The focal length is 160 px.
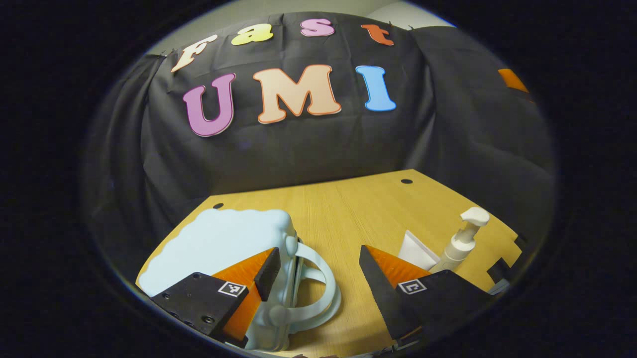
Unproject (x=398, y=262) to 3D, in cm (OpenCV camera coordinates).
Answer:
(6.6, 7.5, 10.3)

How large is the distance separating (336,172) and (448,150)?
0.608m

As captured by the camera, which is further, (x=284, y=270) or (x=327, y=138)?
(x=327, y=138)

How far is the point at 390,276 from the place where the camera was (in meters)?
0.085

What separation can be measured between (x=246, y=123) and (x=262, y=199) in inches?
14.47

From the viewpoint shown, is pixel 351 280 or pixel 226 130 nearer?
pixel 351 280

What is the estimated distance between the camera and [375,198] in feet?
1.700

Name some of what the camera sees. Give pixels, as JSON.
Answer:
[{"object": "closed pale-blue suitcase", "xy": [224, 238]}]

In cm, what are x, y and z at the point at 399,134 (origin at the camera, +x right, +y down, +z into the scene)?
(39.7, -26.4, 67.3)

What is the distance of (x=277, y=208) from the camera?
0.545m

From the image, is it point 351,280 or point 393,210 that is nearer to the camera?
point 351,280

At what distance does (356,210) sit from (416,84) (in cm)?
78.4

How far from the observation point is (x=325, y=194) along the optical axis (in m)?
0.606

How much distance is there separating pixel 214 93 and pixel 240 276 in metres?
0.762

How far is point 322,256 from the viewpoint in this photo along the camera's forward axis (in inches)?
12.29

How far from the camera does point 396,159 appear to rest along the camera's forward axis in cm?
72.9

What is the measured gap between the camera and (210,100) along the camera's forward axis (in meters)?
0.492

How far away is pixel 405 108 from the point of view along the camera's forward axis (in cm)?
62.0
